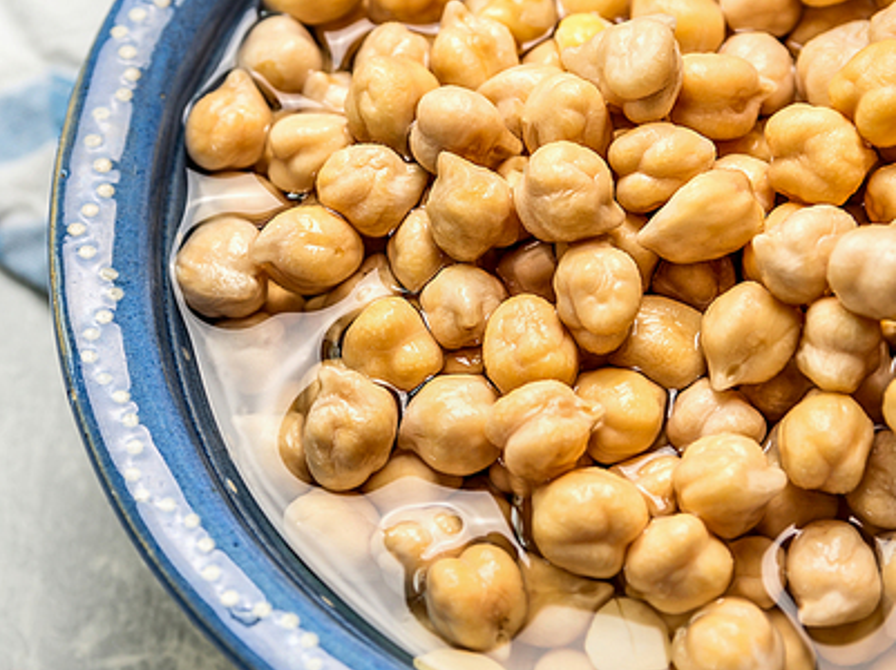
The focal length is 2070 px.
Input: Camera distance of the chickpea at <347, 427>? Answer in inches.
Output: The z-distance from the camera to the chickpea at <347, 427> is 9.1 in.
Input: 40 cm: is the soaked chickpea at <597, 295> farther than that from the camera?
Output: No.
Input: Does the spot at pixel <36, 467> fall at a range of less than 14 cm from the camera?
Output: No.
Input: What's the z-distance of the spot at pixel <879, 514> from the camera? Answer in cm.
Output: In this image, the depth of the spot at pixel <879, 514> is roughly 22.6 cm.
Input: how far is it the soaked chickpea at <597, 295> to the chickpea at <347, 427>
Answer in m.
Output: The vector from the soaked chickpea at <597, 295> to the chickpea at <347, 427> has a length of 0.031 m.
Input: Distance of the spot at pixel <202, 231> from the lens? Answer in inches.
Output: The spot at pixel <202, 231> has a depth from the camera of 9.7 in.
